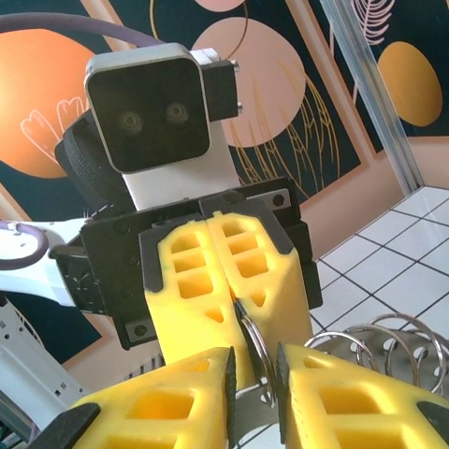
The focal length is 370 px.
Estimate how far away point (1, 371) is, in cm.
40.7
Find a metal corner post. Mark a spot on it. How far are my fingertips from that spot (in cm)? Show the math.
Where the fingertips would meet: at (256, 364), depth ≈ 9.3 cm
Metal corner post: at (355, 50), depth ≈ 78.0 cm
Ahead = object depth − fingertip depth = 78.0 − 9.3 = 68.7 cm
Right of the fingertips ≈ 22.6 cm
Down from the fingertips ≈ -41.1 cm
Straight-line distance = √(ahead² + right² + down²) = √(68.7² + 22.6² + (-41.1)²) = 83.2 cm
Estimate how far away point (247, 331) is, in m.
0.100
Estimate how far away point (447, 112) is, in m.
0.693
